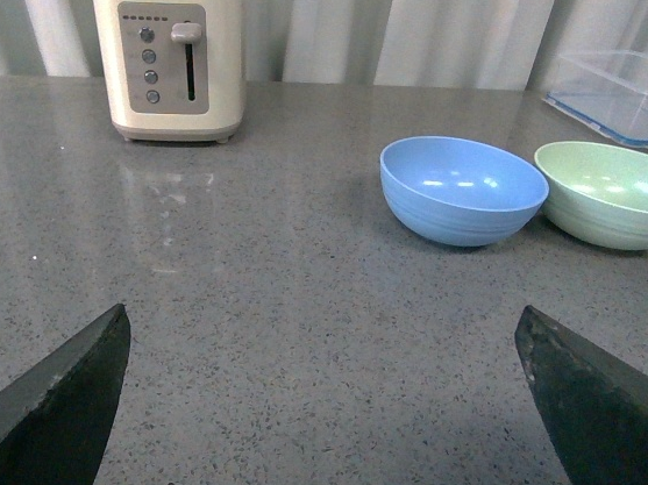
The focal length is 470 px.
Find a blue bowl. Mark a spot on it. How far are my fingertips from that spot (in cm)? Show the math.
Where the fingertips would meet: at (316, 322), depth ≈ 10.2 cm
Blue bowl: at (462, 187), depth ≈ 44.2 cm
Forward = object depth - fingertip depth = 44.2 - 10.2 = 34.0 cm
Right of the fingertips ≈ 17.0 cm
Down from the fingertips ≈ -5.6 cm
Total distance = √(forward² + right² + down²) = √(34.0² + 17.0² + (-5.6)²) = 38.4 cm
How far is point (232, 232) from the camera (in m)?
0.40
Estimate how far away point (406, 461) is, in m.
0.23
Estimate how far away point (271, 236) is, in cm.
39.2
